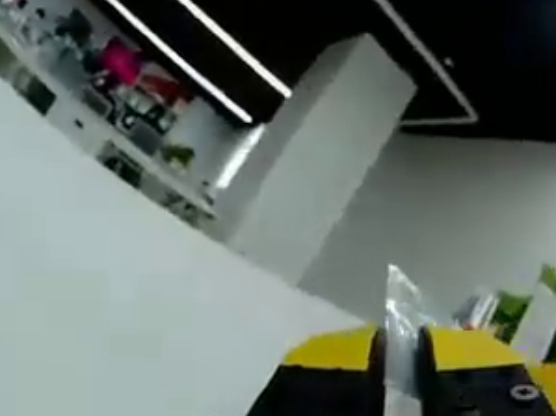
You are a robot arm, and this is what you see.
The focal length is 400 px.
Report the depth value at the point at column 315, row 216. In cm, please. 300.0
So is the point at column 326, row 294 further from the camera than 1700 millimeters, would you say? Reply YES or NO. YES.
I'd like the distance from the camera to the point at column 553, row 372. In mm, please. 119
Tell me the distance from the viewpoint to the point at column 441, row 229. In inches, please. 111.8
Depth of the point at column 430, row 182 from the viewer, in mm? 3151
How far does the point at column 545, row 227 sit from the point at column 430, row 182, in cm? 114.4
